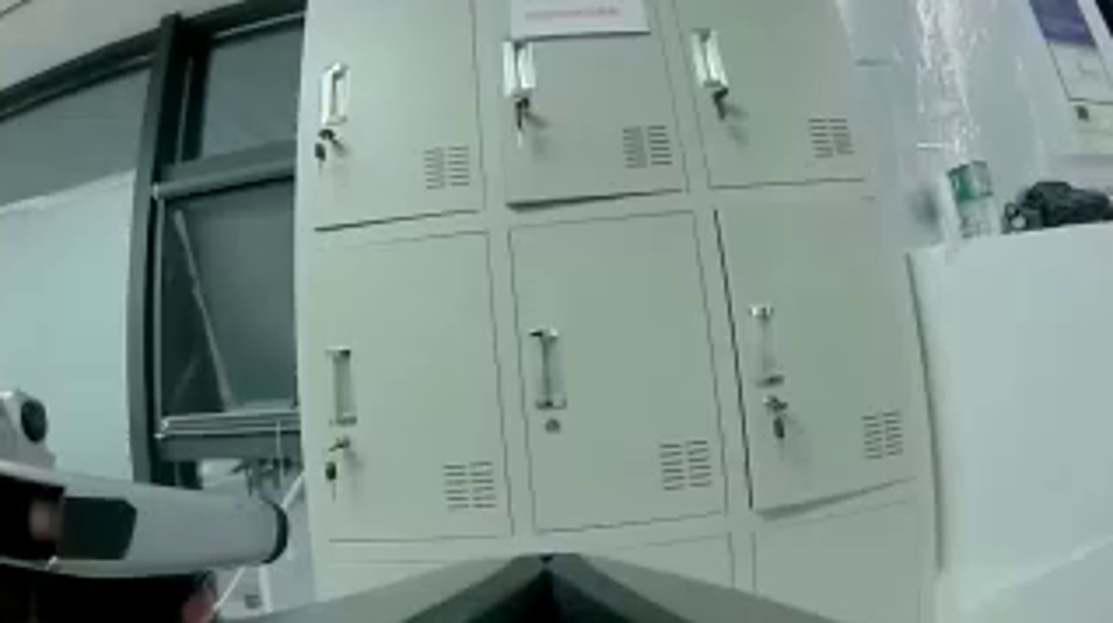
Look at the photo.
**How long would the lockers be if I held it up to a ruler, in meters?**
Approx. 0.416 meters

**The lockers width, in meters?**
Approx. 0.256 meters

**Depth reading at the lockers, in meters?**
Approx. 0.712 meters

